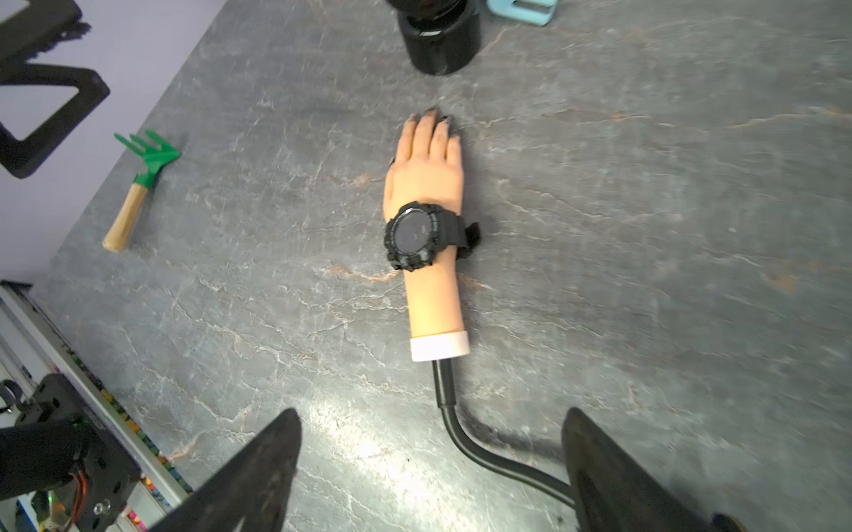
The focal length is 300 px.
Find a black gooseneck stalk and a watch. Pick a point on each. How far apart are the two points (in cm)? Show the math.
Black gooseneck stalk: at (466, 443), depth ≈ 23.1 cm
Watch: at (417, 234), depth ≈ 24.0 cm
Offset in the image plane ≈ 15.6 cm
Depth offset = 24.0 - 23.1 = 0.9 cm
Total distance = √(offset in the image plane² + depth offset²) = √(15.6² + 0.9²) = 15.6 cm
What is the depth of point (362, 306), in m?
0.300
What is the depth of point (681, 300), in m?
0.239
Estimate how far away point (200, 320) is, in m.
0.342
